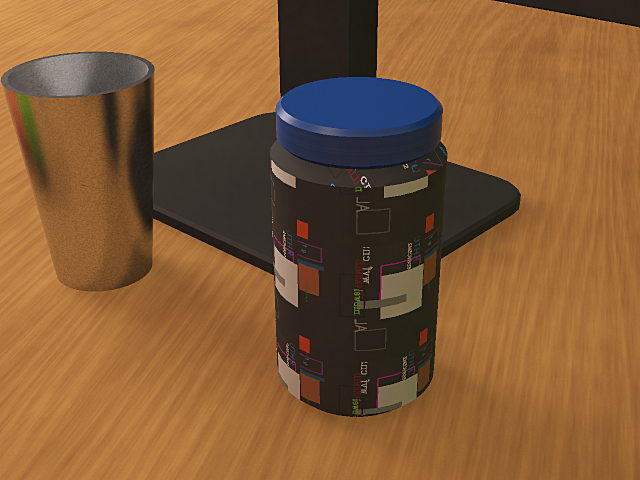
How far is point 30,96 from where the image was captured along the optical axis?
0.413 meters

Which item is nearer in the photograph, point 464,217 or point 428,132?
point 428,132

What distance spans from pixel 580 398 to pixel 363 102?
158 mm

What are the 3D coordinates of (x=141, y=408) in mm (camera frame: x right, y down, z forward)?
(-75, 71, 386)

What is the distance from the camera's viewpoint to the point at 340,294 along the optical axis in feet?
1.136

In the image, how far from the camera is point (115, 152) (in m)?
0.433

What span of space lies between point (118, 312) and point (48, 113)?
0.103 m

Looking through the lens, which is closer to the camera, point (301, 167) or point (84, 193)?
point (301, 167)

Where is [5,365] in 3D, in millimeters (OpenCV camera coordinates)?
(-142, 57, 414)

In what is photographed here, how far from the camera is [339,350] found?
1.175 ft

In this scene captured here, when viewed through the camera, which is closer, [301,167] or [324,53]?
[301,167]

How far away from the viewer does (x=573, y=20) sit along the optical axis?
0.935m

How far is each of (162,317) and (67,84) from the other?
132 mm

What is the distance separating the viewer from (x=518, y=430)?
37.2 centimetres

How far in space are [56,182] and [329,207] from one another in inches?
6.57

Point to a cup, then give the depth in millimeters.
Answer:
[89,161], 429 millimeters

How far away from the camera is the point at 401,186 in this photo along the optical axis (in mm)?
328

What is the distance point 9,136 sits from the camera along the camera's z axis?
662 mm
